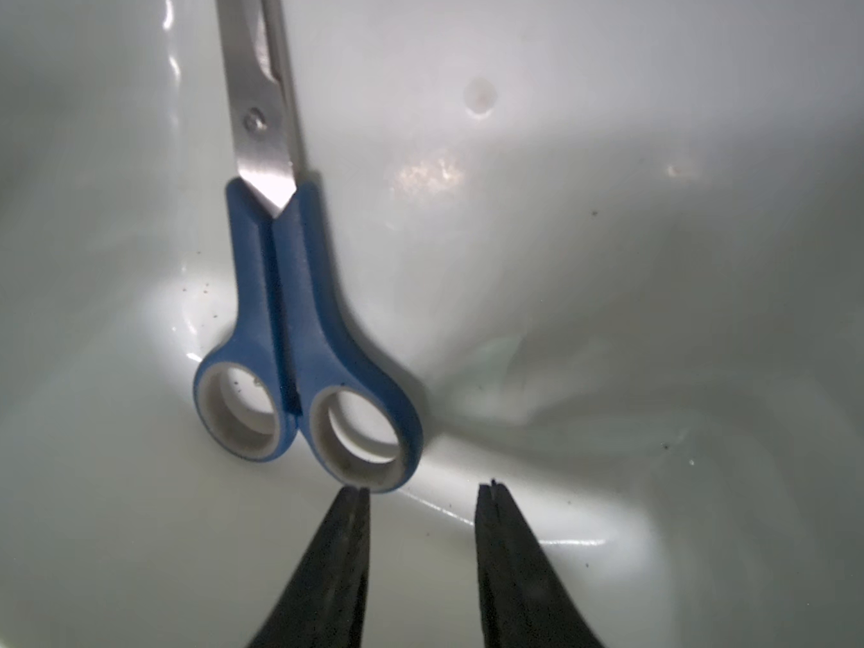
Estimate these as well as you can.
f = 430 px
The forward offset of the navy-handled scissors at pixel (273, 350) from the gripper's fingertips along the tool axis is 3.0 cm.
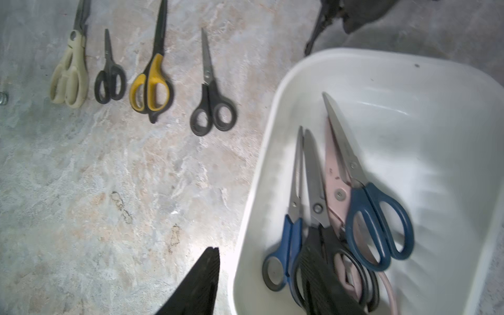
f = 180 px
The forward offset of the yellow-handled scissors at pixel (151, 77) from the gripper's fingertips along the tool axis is 20.9 cm.
